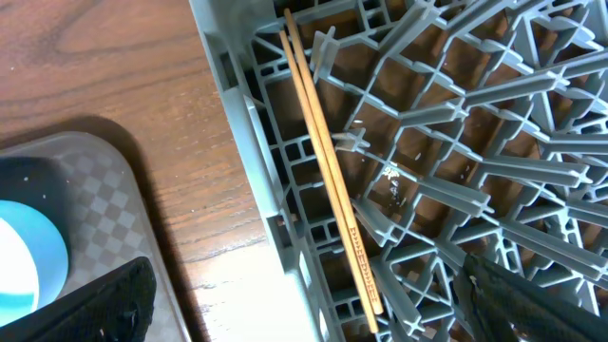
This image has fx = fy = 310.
From the hand's current position, the light blue bowl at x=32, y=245 is to the left.
Along the gripper's pointing direction, the light blue bowl lies ahead of the fingertips by 10 cm.
